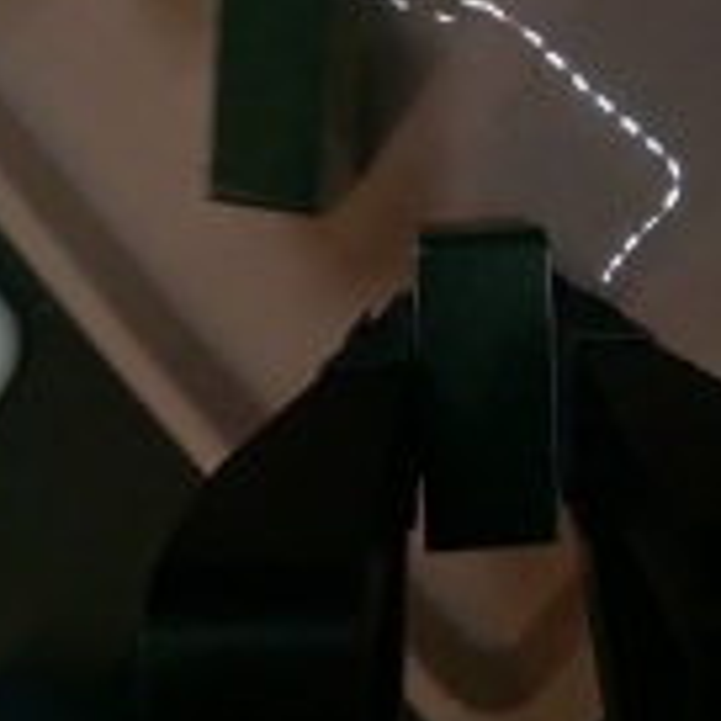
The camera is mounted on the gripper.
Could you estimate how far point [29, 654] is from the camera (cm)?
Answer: Approximately 19.9 cm.
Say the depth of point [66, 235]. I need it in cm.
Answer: Approximately 17.7 cm.
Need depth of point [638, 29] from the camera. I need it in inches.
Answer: Approximately 6.4 in.
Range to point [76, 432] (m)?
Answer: Approximately 0.190 m.
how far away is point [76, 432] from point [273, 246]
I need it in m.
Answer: Approximately 0.054 m.
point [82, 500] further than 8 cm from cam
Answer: Yes.
